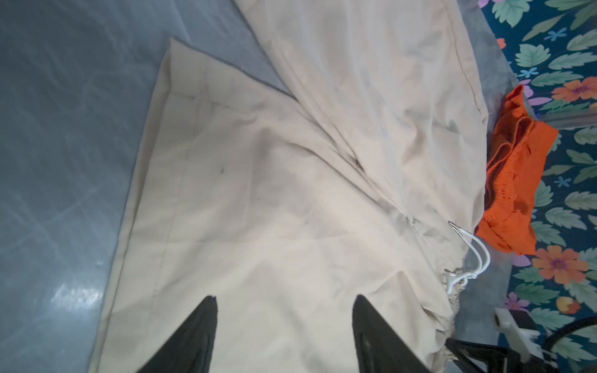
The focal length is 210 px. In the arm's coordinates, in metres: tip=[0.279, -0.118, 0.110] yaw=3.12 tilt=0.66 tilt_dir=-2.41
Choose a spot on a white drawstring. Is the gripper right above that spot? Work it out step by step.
White drawstring: at (455, 278)
Spot straight below the gripper: (227, 248)
Offset right in the picture ≈ 0.361 m
Offset up in the picture ≈ -0.095 m
Picture right, in the arm's axes = (cos(yaw), sin(yaw)) = (cos(3.12), sin(3.12)) = (-1.000, 0.022)
Picture up, in the arm's axes = (-sin(yaw), cos(yaw)) = (-0.022, -1.000)
Move = offset right × picture right + offset up × picture up = 0.361 × (-1.000, 0.022) + (-0.095) × (-0.022, -1.000) = (-0.359, 0.103) m
Target = tip + move = (0.279, -0.118) + (-0.359, 0.103) = (-0.080, -0.015) m
Distance to move = √((-0.359)² + 0.103²) = 0.373 m
Lined up (within 0.02 m)? 0.373 ≥ 0.02, so no
